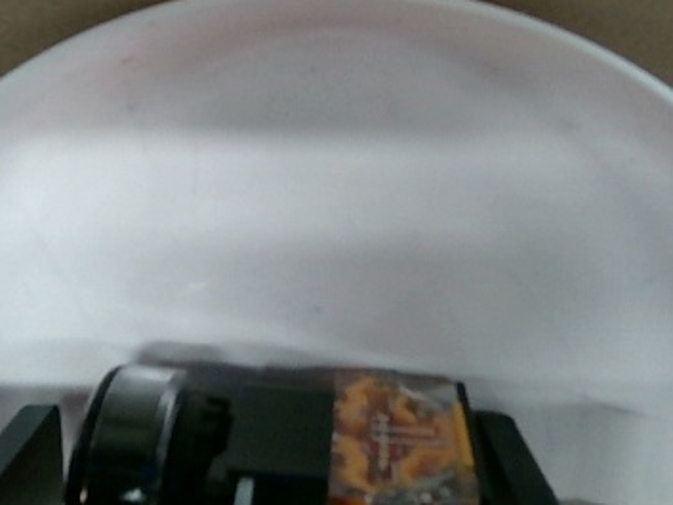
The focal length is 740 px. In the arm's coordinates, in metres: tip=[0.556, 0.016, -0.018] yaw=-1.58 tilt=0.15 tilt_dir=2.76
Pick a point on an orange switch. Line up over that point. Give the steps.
Orange switch: at (336, 467)
Where the gripper would land: (272, 431)
Gap right in the picture: about 0.015 m
Gap up in the picture: about 0.022 m (measured in the arm's xy plane; from this camera angle, the point appears below the landing spot)
Picture right, in the arm's axes = (cos(yaw), sin(yaw)) = (cos(-1.58), sin(-1.58)) = (-0.009, -1.000)
Picture up, in the arm's axes = (-sin(yaw), cos(yaw)) = (1.000, -0.009)
Move = gap right * picture right + gap up * picture up = 0.015 * (-0.009, -1.000) + 0.022 * (1.000, -0.009) = (0.022, -0.015) m
New position = tip + move = (0.556, 0.016) + (0.022, -0.015) = (0.578, 0.001) m
Length of the move = sqrt(0.022^2 + (-0.015)^2) = 0.027 m
Lined up before moving (within 0.02 m)? 0.027 >= 0.02, so no
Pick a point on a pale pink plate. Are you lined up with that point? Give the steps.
Pale pink plate: at (336, 141)
Where the gripper would land: (272, 431)
Gap right in the picture: about 0.014 m
Gap up in the picture: about 0.069 m
Picture right, in the arm's axes = (cos(yaw), sin(yaw)) = (cos(-1.58), sin(-1.58)) = (-0.009, -1.000)
Picture up, in the arm's axes = (-sin(yaw), cos(yaw)) = (1.000, -0.009)
Move = gap right * picture right + gap up * picture up = 0.014 * (-0.009, -1.000) + 0.069 * (1.000, -0.009) = (0.069, -0.015) m
New position = tip + move = (0.556, 0.016) + (0.069, -0.015) = (0.625, 0.001) m
Length of the move = sqrt(0.069^2 + (-0.015)^2) = 0.071 m
Lined up (within 0.02 m)? 0.071 >= 0.02, so no
